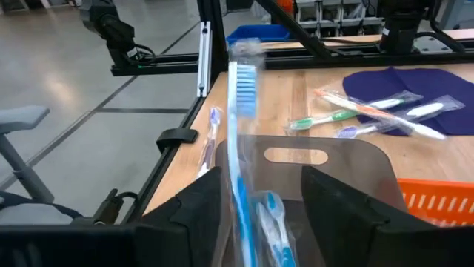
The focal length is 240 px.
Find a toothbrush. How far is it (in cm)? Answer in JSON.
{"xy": [366, 110], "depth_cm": 34.3}
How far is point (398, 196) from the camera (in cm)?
16.2
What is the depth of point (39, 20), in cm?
482.1
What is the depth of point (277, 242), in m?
0.202
